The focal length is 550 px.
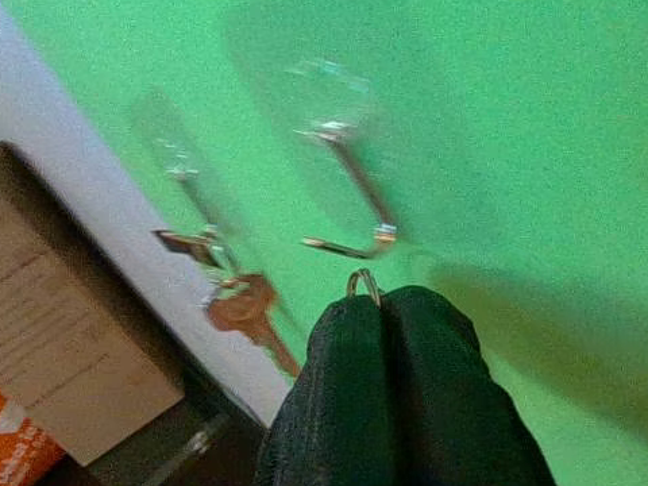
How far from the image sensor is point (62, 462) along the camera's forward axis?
0.755m

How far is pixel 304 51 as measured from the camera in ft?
0.310

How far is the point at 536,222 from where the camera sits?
8.0cm

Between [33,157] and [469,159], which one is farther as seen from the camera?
[33,157]

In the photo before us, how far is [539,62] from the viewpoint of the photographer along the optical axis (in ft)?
0.211

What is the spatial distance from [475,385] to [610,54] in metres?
0.041

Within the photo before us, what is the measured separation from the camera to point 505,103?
0.071 meters

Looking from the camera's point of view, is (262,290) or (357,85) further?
(262,290)

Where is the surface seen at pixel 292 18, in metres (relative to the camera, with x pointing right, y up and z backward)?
(-0.005, 0.037, -0.091)

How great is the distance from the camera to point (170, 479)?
617mm

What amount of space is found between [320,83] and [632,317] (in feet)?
0.206

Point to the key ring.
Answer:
(367,282)

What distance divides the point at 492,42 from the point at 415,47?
0.50 inches

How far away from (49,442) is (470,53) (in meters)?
0.823

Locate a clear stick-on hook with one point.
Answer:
(358, 174)

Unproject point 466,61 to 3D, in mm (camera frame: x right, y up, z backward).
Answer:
(19, 24, -72)

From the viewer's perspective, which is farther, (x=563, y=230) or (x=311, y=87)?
(x=311, y=87)

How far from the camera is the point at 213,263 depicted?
25.3 cm

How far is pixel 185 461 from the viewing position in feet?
2.044
